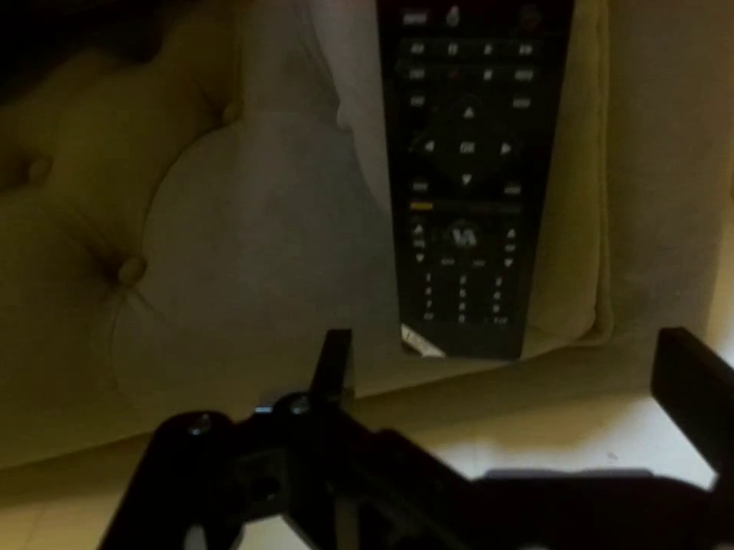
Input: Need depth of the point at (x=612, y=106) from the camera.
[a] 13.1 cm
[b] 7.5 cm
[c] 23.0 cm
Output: c
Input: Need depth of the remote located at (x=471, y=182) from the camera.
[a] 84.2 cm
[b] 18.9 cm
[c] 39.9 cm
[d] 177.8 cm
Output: b
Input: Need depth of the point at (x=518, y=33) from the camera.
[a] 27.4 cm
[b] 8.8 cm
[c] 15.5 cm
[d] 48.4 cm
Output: c
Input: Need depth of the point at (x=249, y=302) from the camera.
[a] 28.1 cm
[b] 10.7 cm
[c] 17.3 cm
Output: a
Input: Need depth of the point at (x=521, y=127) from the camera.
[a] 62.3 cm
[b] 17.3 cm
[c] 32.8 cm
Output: b
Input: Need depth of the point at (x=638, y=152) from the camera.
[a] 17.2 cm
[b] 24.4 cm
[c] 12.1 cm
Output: b
